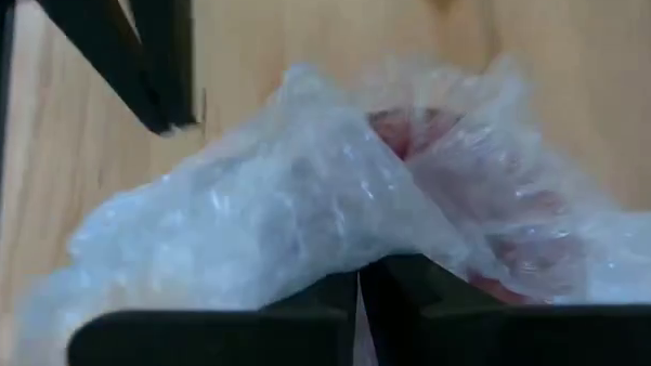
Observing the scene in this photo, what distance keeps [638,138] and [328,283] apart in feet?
0.740

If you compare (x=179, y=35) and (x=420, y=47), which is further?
(x=420, y=47)

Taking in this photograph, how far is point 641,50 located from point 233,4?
0.252 meters

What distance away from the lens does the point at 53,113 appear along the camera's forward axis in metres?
0.223

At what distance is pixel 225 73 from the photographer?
220 mm

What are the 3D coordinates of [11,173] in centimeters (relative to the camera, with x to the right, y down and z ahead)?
(-19.8, -0.6, 21.8)

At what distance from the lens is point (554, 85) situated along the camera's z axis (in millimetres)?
206

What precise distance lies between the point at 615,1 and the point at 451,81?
0.114 metres

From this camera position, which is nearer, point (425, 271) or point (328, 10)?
point (425, 271)

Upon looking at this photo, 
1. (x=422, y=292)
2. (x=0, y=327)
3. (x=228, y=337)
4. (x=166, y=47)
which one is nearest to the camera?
(x=228, y=337)

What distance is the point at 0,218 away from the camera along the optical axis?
21.4 cm

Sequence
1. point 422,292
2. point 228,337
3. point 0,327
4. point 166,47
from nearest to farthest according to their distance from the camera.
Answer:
1. point 228,337
2. point 422,292
3. point 166,47
4. point 0,327

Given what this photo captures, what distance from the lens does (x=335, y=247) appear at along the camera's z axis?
0.274ft

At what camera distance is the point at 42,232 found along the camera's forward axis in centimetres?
21.1

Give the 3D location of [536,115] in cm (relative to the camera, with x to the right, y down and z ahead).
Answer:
(12.3, -4.0, 20.3)

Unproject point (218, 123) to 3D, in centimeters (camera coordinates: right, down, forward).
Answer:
(-6.6, -3.6, 21.5)

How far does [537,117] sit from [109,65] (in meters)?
0.213

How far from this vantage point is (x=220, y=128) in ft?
0.703

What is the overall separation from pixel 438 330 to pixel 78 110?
255 mm

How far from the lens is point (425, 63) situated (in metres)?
0.213

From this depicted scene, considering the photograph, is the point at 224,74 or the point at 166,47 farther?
the point at 224,74

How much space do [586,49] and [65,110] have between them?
0.326m

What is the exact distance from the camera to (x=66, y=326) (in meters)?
0.198
